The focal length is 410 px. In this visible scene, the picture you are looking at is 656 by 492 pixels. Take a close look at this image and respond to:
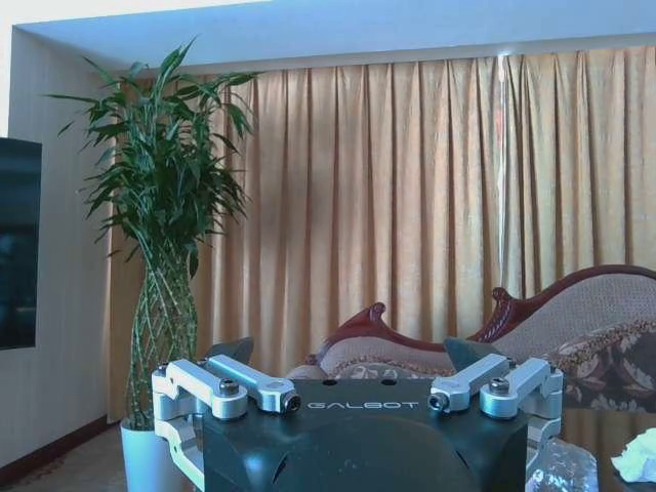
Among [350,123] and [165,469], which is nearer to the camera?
[165,469]

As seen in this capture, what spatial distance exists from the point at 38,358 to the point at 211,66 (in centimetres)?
194.5

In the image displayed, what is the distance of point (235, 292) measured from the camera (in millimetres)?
2595

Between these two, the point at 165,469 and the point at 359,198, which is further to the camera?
the point at 359,198

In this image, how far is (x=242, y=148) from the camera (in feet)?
8.594

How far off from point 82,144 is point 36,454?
5.781ft

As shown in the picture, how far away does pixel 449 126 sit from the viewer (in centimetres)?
245.5

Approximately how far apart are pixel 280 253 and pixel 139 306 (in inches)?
37.10

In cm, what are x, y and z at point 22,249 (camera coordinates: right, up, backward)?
(-139.0, 0.8, -181.3)

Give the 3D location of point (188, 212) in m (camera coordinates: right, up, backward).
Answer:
(-0.663, 0.182, -1.895)

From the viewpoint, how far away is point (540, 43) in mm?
2321

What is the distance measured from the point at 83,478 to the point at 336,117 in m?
2.440

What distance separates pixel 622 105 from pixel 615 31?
44.6 cm

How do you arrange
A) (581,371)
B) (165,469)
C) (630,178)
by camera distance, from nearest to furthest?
(581,371)
(165,469)
(630,178)

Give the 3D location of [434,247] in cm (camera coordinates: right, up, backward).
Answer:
(62.9, 2.3, -242.5)

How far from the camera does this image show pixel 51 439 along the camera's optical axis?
2.237m

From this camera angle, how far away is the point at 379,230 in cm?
248.0

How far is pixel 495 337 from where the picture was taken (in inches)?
72.57

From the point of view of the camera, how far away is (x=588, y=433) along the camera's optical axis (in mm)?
609

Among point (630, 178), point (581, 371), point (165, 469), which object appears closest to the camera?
point (581, 371)

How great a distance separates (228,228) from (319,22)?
1.307m

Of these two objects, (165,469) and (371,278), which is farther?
(371,278)

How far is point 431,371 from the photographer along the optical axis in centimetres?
167.0
